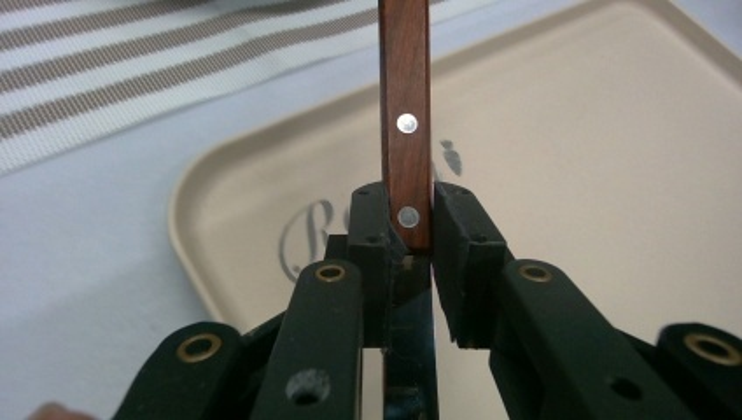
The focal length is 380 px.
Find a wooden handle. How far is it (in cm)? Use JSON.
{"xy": [408, 140], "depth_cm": 9.8}
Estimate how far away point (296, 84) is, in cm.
18.7
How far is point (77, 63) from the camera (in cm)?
16.5
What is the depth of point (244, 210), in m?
0.15
